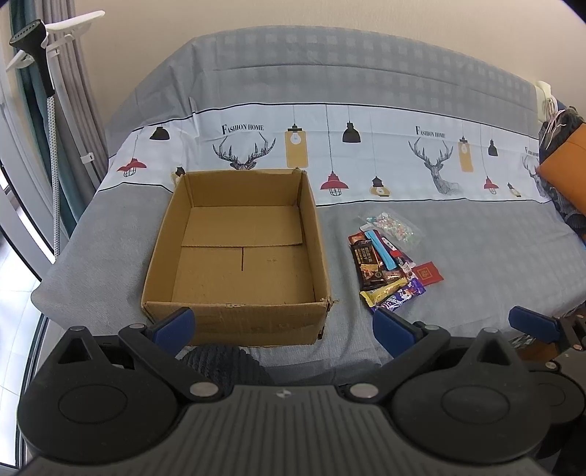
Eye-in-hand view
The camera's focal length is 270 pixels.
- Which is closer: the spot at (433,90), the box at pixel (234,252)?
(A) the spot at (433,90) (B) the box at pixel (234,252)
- (B) the box at pixel (234,252)
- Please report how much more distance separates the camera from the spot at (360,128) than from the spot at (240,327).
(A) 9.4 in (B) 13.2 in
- (B) 13.2 in
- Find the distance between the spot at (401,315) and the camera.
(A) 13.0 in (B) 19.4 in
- (B) 19.4 in
